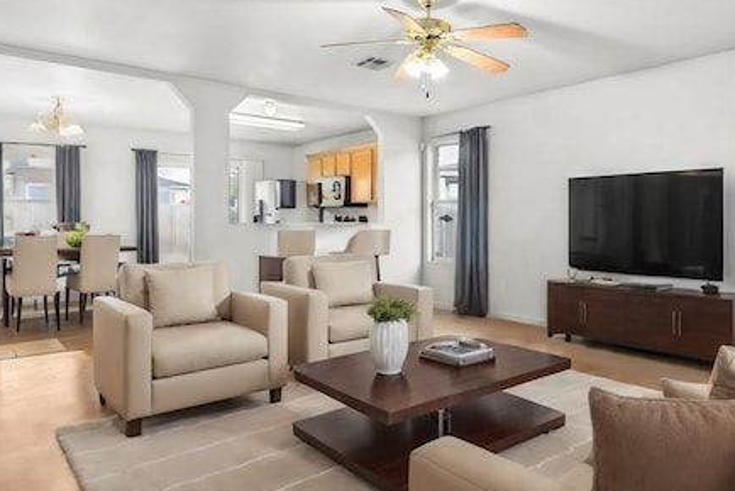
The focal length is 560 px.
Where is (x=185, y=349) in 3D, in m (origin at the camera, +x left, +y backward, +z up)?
(0.99, -3.30, -0.57)

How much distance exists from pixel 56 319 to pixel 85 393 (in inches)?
109

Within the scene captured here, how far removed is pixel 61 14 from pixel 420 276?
5.01m

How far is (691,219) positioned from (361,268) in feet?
9.14

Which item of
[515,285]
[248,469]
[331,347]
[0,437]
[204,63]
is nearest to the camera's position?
[248,469]

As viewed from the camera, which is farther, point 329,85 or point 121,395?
point 329,85

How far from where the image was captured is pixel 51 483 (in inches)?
106

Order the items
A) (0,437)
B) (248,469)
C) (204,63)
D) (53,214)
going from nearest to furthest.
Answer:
(248,469), (0,437), (204,63), (53,214)

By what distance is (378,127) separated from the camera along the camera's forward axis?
23.3 feet

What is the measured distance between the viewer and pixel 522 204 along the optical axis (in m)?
6.14

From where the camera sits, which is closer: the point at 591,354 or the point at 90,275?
the point at 591,354

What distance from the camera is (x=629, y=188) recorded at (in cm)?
488

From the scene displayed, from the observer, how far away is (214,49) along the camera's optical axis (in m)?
4.65

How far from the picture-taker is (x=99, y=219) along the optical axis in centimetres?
867

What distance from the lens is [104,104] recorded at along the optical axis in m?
7.07

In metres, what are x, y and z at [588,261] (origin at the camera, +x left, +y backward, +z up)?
(-2.15, -5.28, -0.16)

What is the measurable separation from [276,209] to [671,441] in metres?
9.60

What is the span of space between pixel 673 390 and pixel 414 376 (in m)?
1.29

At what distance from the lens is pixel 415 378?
9.10 feet

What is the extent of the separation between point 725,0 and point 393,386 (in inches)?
123

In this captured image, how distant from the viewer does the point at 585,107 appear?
540 centimetres

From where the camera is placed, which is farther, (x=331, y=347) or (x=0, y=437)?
(x=331, y=347)

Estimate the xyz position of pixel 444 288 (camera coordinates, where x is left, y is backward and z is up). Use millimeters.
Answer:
(-1022, -7307, -556)
